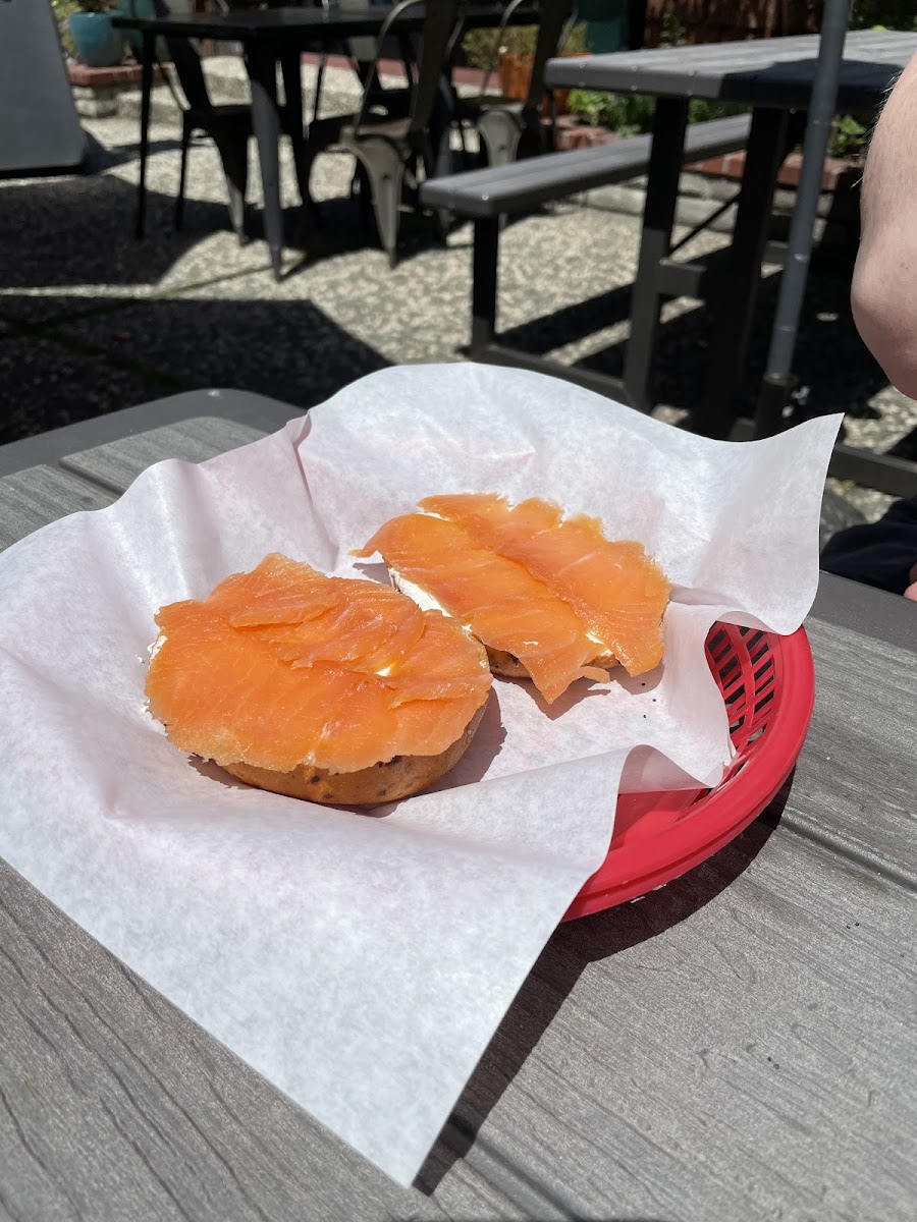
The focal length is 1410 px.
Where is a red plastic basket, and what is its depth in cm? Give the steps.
Pixel: (745, 787)
Opposite edges: (571, 919), (806, 637)
Size in pixels = sqrt((806 - 571)^2 + (919 - 637)^2) = 367 px
Real size ≈ 11.1 cm
Depth = focal length * real size / size in pixels = 1410 * 11.1 / 367 = 42.6 cm
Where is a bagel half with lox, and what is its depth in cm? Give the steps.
Pixel: (317, 683)
Opposite edges: (151, 656), (483, 713)
Size in pixels = sqrt((483 - 151)^2 + (713 - 656)^2) = 337 px
Real size ≈ 10.4 cm
Depth = focal length * real size / size in pixels = 1410 * 10.4 / 337 = 43.5 cm
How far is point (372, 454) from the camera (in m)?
0.548
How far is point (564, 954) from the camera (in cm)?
39.8
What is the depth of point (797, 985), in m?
0.390
